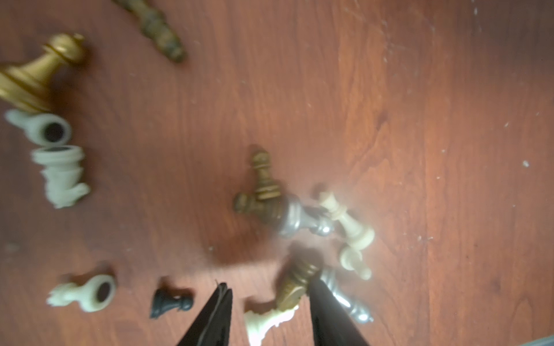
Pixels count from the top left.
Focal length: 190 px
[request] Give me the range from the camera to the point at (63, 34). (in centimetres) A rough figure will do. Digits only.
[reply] 10
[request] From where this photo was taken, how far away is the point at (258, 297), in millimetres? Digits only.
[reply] 139
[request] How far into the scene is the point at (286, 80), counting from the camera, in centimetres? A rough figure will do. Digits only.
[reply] 12
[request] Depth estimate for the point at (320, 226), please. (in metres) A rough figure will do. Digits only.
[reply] 0.13
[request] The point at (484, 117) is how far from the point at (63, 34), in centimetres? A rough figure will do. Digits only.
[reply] 27
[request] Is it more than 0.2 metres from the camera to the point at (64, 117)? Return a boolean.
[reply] false
